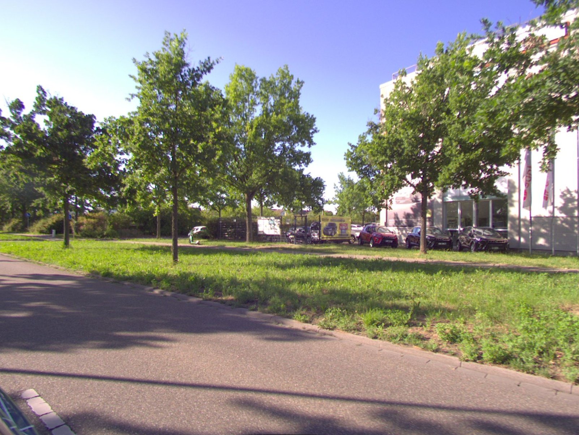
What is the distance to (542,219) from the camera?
69.8 ft

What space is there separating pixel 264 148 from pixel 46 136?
13.7 metres

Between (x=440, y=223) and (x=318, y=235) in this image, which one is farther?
(x=318, y=235)

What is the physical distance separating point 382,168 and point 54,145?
17.3m

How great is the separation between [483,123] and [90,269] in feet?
41.5

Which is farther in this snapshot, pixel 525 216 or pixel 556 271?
pixel 525 216

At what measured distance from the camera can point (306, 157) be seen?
25244 mm

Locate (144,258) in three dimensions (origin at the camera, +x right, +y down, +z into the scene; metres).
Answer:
(-7.17, 1.95, 17.75)

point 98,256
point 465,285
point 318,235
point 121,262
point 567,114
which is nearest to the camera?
point 567,114

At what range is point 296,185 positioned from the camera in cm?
2346

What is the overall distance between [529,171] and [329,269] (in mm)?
12838

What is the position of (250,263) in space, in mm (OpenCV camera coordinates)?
(-1574, 1809, 14732)

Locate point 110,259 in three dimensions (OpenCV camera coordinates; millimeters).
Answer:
(-8105, 1864, 16268)

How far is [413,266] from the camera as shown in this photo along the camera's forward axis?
1258 centimetres

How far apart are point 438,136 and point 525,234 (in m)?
10.1

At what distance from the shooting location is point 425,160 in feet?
60.0

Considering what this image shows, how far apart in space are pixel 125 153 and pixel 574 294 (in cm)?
1363

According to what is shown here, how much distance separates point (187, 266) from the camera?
1388 centimetres

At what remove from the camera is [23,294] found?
8300 millimetres

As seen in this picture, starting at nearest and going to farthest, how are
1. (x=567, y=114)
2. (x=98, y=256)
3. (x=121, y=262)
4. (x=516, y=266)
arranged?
1. (x=567, y=114)
2. (x=516, y=266)
3. (x=121, y=262)
4. (x=98, y=256)

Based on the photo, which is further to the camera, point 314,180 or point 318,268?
point 314,180

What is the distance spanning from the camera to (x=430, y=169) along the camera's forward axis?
16.7 meters

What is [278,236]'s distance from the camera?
2799cm
